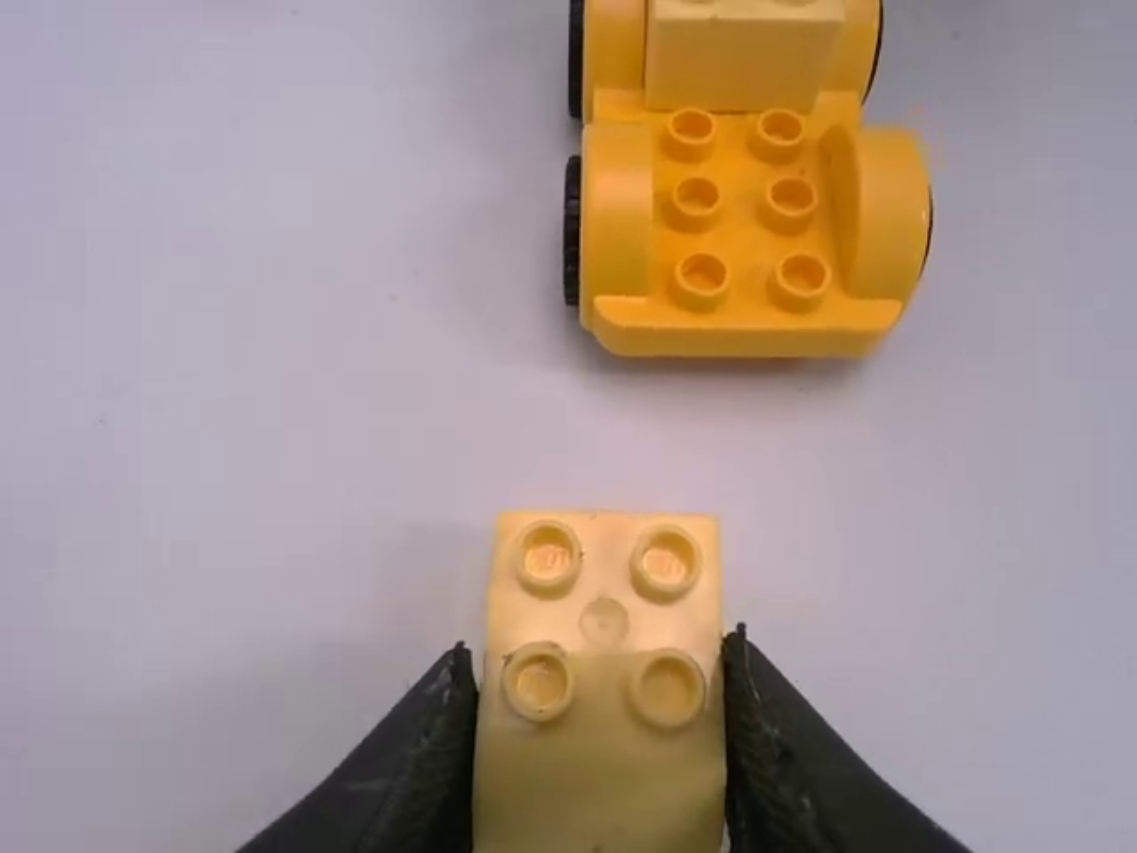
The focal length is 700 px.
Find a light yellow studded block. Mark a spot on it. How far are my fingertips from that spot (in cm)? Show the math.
Where the fingertips would meet: at (587, 685), depth ≈ 9.5 cm
Light yellow studded block: at (597, 759), depth ≈ 8.6 cm
Ahead = object depth - fingertip depth = 8.6 - 9.5 = -0.9 cm
Right of the fingertips ≈ 0.1 cm
Down from the fingertips ≈ 0.6 cm
Straight-line distance = sqrt(ahead^2 + right^2 + down^2) = sqrt((-0.9)^2 + 0.1^2 + 0.6^2) = 1.1 cm
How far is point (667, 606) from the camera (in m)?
0.095
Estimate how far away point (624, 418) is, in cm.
12.8
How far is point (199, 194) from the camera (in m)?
0.148
